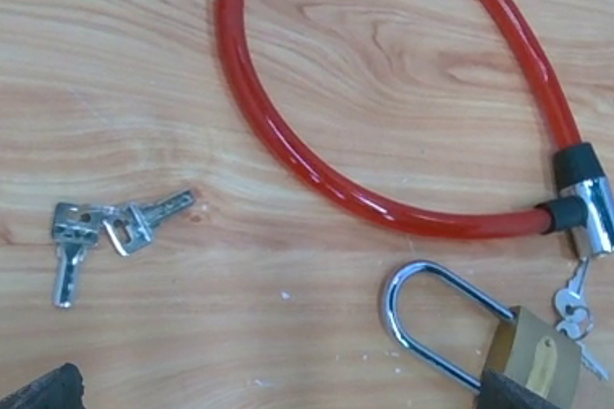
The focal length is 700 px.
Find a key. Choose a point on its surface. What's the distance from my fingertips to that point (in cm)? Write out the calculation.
Where the fingertips would meet: at (277, 388), depth ≈ 14.9 cm
Key: at (131, 227), depth ≈ 27.9 cm
Ahead = object depth - fingertip depth = 27.9 - 14.9 = 13.0 cm
Right of the fingertips ≈ -5.9 cm
Down from the fingertips ≈ -4.9 cm
Distance = √(ahead² + right² + down²) = √(13.0² + (-5.9)² + (-4.9)²) = 15.1 cm
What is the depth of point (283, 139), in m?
0.31
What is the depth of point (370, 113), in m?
0.34
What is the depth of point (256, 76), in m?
0.30
